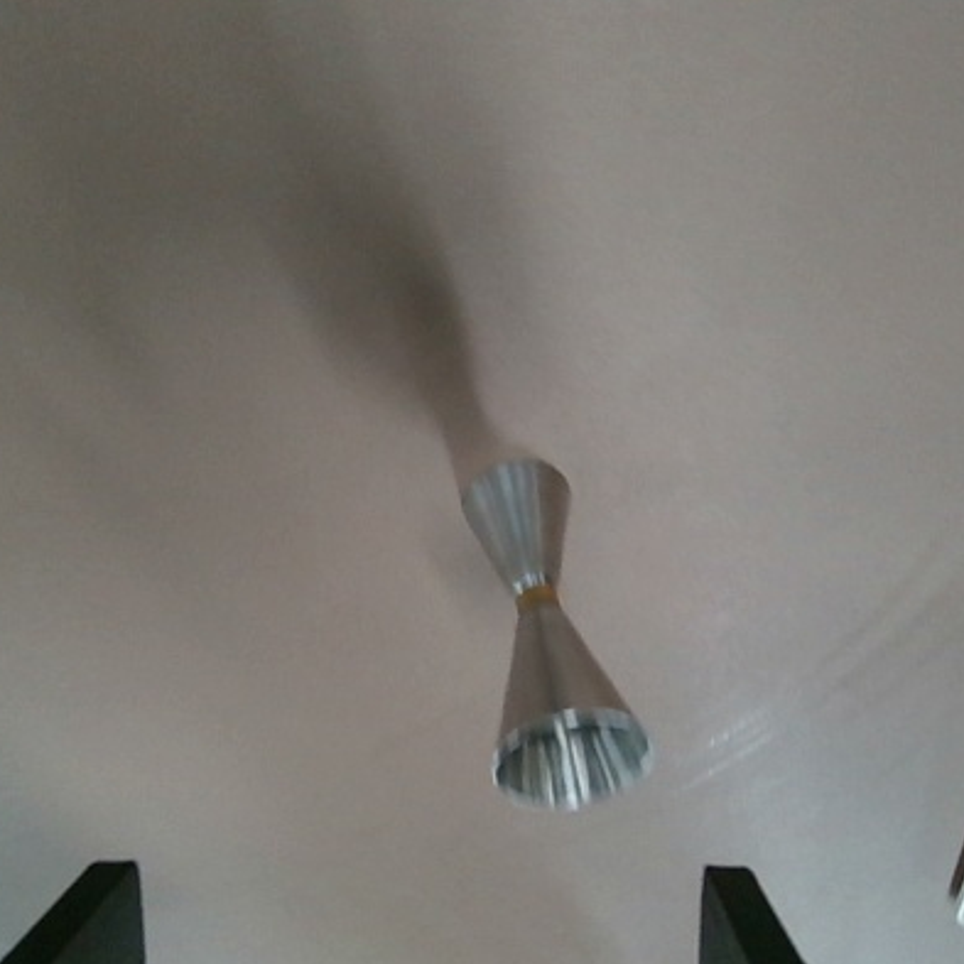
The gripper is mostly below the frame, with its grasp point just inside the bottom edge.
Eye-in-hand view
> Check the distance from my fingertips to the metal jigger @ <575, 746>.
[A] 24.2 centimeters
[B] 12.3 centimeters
B
